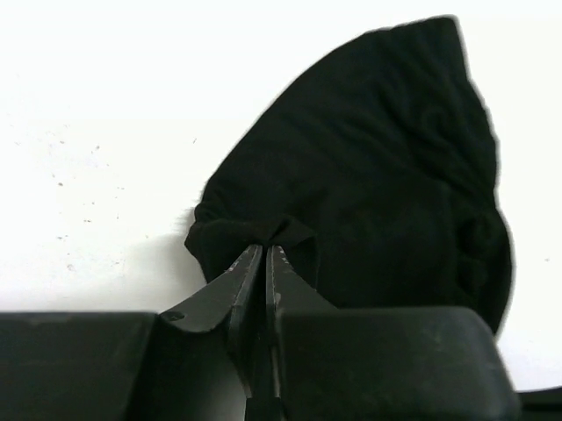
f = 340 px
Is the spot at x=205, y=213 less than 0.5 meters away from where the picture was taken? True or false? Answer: true
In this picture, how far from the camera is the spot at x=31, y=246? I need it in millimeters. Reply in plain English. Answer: The camera sees the spot at x=31, y=246 at a depth of 178 millimeters.
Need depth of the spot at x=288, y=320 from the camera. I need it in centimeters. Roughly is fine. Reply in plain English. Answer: The distance from the camera to the spot at x=288, y=320 is 3 centimeters.
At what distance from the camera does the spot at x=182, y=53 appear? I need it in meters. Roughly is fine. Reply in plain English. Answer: Along the camera's viewing axis, the spot at x=182, y=53 is 0.22 meters out.
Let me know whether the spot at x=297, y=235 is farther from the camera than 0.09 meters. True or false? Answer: true
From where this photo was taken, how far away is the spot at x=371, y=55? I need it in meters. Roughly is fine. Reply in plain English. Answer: The spot at x=371, y=55 has a depth from the camera of 0.27 meters.
